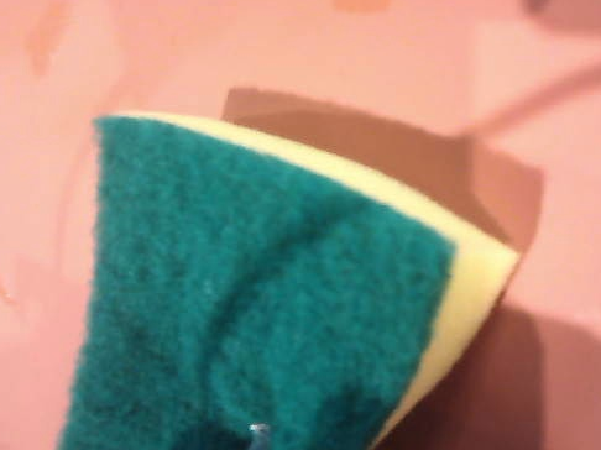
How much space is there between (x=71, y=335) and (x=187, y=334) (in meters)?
0.070

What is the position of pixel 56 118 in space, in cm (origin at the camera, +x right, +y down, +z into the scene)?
(-6.5, -2.9, 15.7)

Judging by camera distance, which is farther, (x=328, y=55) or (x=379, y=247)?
(x=328, y=55)

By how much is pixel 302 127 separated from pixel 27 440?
12.5cm

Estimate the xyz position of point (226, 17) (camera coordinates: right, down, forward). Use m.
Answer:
(-0.016, -0.045, 0.123)

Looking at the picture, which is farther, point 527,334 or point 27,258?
point 27,258

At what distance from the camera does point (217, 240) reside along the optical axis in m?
0.095

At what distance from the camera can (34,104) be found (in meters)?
0.162

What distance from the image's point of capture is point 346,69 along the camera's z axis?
4.22 inches

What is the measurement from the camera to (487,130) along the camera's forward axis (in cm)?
9.3

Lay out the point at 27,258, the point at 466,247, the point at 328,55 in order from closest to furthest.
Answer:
the point at 466,247, the point at 328,55, the point at 27,258

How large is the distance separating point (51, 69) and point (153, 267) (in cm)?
8.3

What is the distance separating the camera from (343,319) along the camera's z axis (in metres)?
0.080

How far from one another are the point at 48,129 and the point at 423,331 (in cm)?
12.5

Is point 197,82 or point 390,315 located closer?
point 390,315

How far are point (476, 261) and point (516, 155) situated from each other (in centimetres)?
2.5

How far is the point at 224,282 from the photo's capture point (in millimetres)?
94

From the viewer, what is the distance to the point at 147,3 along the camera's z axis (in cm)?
13.6

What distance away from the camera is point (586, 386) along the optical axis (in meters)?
0.086

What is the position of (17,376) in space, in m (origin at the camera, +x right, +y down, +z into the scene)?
(-0.081, 0.043, 0.170)

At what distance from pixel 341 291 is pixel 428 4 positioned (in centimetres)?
5.4

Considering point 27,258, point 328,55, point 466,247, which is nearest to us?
point 466,247

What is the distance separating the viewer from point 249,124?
0.120m
